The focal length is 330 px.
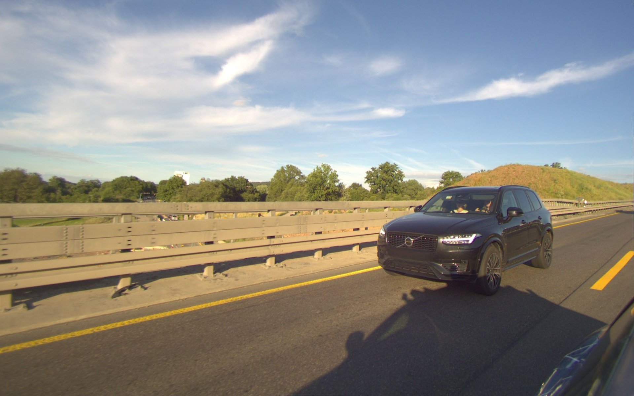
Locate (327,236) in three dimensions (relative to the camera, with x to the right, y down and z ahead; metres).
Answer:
(0.34, 0.93, 7.46)

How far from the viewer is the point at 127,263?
45930 mm

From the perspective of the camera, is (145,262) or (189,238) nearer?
(189,238)

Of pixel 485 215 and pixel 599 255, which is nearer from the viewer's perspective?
pixel 485 215

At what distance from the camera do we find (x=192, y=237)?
5422 mm

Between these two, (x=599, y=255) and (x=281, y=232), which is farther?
(x=599, y=255)

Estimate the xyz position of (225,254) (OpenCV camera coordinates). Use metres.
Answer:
(-13.60, 9.03, 51.18)

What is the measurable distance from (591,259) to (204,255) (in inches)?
1868

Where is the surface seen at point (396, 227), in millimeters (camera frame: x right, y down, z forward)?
(1531, 581, 6009)

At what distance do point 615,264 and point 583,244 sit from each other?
3398 millimetres

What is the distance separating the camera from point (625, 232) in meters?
13.7

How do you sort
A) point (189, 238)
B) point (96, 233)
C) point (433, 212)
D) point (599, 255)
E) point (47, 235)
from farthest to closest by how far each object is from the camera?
point (96, 233) > point (47, 235) > point (599, 255) > point (433, 212) > point (189, 238)

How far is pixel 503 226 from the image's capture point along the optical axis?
17.4 ft

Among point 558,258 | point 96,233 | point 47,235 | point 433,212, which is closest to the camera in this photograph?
point 433,212

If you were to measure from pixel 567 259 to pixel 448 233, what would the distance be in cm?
499

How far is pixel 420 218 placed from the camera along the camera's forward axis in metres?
5.75

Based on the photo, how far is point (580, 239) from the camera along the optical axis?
37.7 feet

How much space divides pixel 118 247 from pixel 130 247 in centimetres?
16

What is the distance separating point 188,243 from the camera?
5.38 metres

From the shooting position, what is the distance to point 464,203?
7.25 metres

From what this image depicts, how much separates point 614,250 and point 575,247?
853 mm

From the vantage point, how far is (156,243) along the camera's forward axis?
509cm

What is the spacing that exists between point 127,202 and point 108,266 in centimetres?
4840
